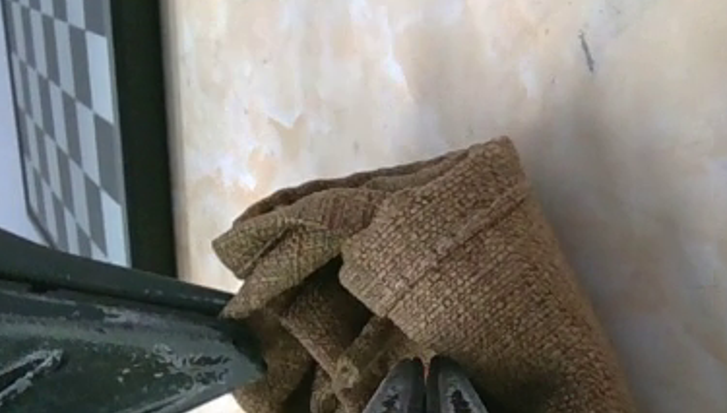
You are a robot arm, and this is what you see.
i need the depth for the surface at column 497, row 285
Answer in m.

0.131 m

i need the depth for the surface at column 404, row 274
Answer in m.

0.134 m

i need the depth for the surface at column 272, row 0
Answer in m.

0.258 m

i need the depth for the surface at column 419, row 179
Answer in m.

0.143 m

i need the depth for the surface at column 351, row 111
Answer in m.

0.221 m

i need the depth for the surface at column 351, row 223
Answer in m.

0.143 m

